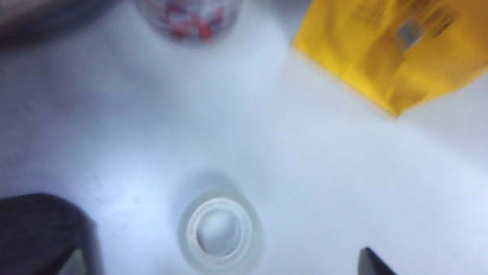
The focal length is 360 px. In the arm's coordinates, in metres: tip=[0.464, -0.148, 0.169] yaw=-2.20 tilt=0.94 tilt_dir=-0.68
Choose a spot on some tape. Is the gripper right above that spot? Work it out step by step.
Tape: at (221, 235)
Spot straight below the gripper: (219, 264)
Error right in the image ≈ 0.000 m
Error up in the image ≈ 0.016 m
Image right, in the arm's axes = (cos(yaw), sin(yaw)) = (cos(-2.20), sin(-2.20)) = (-0.589, -0.808)
Image up, in the arm's axes = (-sin(yaw), cos(yaw)) = (0.808, -0.589)
Move = error right × image right + error up × image up = 0.000 × (-0.589, -0.808) + 0.016 × (0.808, -0.589) = (0.013, -0.009) m
New position = tip + move = (0.464, -0.148) + (0.013, -0.009) = (0.477, -0.157) m
Length of the move = √(0.013² + (-0.009)²) = 0.016 m
Lined up (within 0.02 m)? 0.016 < 0.02, so yes
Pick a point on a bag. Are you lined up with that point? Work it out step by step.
Bag: at (408, 18)
Spot straight below the gripper: (219, 264)
Error right in the image ≈ 0.090 m
Error up in the image ≈ 0.119 m
Image right, in the arm's axes = (cos(yaw), sin(yaw)) = (cos(-2.20), sin(-2.20)) = (-0.589, -0.808)
Image up, in the arm's axes = (-sin(yaw), cos(yaw)) = (0.808, -0.589)
Move = error right × image right + error up × image up = 0.090 × (-0.589, -0.808) + 0.119 × (0.808, -0.589) = (0.043, -0.143) m
New position = tip + move = (0.464, -0.148) + (0.043, -0.143) = (0.507, -0.291) m
Length of the move = √(0.043² + (-0.143)²) = 0.149 m
Lined up (within 0.02 m)? 0.149 ≥ 0.02, so no
